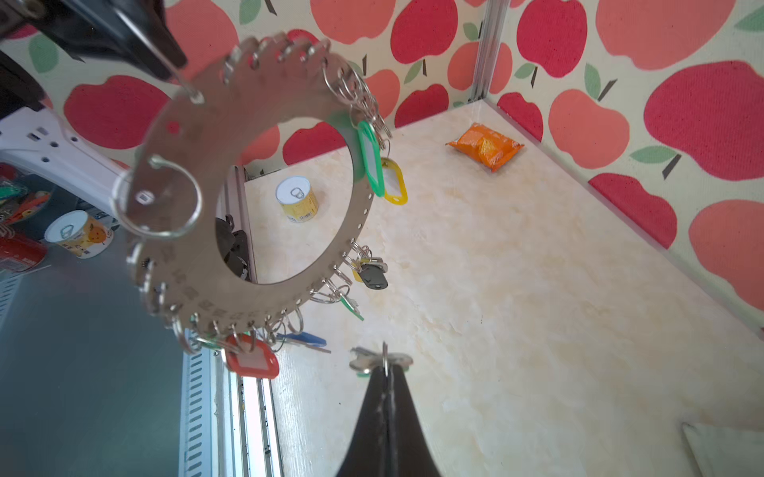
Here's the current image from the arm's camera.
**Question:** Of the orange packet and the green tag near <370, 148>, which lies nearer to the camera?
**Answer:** the green tag

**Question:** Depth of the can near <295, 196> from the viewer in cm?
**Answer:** 55.3 centimeters

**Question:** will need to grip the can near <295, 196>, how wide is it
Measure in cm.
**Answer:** 6.8 centimeters

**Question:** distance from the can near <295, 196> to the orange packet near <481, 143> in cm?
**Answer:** 42.8 centimeters

